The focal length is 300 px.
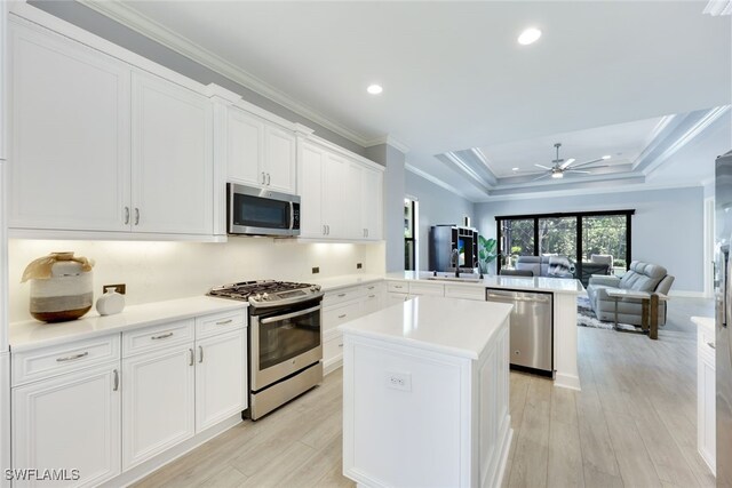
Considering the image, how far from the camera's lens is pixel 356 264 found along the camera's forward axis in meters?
4.48

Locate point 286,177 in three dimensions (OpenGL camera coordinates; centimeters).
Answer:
(-78, 65, -298)

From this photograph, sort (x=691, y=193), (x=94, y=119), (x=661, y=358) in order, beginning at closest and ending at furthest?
(x=94, y=119)
(x=661, y=358)
(x=691, y=193)

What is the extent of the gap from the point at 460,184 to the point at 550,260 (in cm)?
335

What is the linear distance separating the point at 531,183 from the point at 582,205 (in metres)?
1.72

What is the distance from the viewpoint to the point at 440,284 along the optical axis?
369 centimetres

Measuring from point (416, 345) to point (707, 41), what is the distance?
127 inches

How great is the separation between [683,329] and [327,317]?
5569 millimetres

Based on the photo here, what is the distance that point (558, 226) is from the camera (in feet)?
30.0

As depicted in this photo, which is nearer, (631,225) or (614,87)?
(614,87)

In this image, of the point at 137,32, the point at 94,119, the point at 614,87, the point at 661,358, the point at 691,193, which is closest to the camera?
the point at 94,119

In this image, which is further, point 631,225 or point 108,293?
point 631,225

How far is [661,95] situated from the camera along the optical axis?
309 cm

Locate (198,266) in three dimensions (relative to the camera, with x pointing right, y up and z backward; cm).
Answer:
(-142, -19, -257)

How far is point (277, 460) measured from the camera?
1965 mm

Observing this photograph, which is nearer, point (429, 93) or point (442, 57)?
point (442, 57)

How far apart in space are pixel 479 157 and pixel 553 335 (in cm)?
471

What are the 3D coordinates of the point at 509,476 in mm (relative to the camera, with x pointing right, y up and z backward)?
(859, -1390, -1816)

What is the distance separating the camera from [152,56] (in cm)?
225

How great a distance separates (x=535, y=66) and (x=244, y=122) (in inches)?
101

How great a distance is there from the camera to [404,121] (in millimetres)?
3834

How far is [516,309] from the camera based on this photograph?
3.27m

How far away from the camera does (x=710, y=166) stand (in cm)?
572
